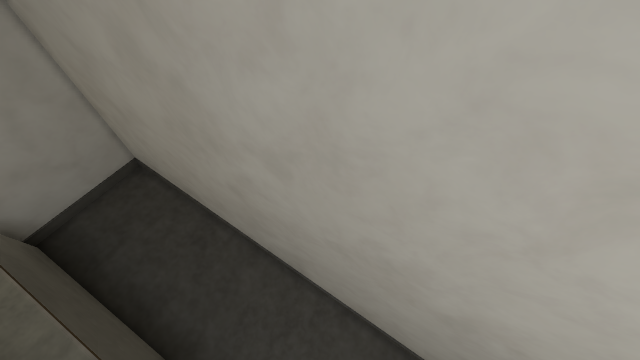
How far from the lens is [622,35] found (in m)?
0.213

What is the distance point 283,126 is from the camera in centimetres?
56.9

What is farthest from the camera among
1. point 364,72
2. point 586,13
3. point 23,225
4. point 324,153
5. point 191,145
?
point 23,225

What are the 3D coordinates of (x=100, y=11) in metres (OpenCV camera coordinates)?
(-0.541, -0.416, 0.646)

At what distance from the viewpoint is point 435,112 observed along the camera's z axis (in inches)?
13.82

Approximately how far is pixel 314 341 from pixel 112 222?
144.2 centimetres

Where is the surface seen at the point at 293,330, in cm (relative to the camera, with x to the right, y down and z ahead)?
(-14.9, 84.6, 147.4)

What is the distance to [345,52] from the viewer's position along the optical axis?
360mm

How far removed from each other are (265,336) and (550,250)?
1.438 meters

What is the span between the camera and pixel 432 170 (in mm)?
427

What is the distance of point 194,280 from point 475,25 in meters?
1.733

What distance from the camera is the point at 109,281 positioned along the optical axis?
1490 millimetres

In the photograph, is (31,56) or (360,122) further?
(31,56)

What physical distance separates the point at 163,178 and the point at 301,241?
47.76 inches

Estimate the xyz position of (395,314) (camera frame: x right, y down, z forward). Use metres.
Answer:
(0.320, 0.570, 1.110)

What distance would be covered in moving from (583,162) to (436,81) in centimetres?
18.6

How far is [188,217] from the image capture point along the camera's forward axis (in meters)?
1.732

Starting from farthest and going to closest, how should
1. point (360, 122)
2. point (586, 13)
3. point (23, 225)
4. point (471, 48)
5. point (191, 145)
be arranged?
point (23, 225), point (191, 145), point (360, 122), point (471, 48), point (586, 13)

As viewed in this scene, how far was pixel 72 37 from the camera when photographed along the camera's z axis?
2.854ft

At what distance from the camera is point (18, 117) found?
46.44 inches

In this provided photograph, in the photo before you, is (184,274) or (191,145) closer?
(191,145)

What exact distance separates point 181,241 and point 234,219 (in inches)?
17.18

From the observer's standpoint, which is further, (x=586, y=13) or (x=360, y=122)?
(x=360, y=122)
